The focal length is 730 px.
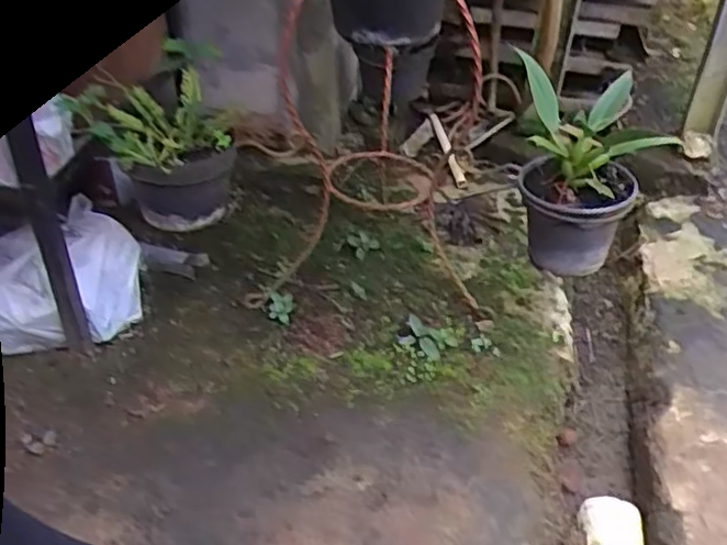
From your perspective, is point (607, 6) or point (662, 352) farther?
point (607, 6)

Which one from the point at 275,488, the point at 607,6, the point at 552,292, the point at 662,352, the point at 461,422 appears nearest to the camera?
the point at 275,488

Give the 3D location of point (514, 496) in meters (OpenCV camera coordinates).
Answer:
(0.208, 0.308, 1.003)

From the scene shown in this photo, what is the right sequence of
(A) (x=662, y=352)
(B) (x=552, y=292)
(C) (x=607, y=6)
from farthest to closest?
1. (C) (x=607, y=6)
2. (B) (x=552, y=292)
3. (A) (x=662, y=352)

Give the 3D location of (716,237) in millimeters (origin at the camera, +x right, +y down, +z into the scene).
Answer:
(737, -72, 1522)

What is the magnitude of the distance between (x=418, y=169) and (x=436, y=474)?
0.81 m

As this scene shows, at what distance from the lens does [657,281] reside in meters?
1.42

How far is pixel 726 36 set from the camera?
1.53 meters

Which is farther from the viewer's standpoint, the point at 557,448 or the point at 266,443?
the point at 557,448

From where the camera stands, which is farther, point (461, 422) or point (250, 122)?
point (250, 122)

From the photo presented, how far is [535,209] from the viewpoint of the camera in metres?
1.02

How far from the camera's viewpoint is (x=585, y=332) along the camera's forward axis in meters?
1.39

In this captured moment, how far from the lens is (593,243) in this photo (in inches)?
40.94

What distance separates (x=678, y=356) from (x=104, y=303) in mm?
953

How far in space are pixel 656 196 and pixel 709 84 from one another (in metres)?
0.26

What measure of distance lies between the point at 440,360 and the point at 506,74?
0.99m

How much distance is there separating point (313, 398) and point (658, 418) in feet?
1.79

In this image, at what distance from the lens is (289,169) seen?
59.51 inches

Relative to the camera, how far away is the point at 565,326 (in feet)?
4.34

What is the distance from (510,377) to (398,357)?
18.6 cm

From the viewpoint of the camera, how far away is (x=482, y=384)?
3.880 feet

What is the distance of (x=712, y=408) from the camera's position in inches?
44.65

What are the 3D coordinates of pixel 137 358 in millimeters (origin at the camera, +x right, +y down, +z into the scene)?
(-368, 140, 1187)
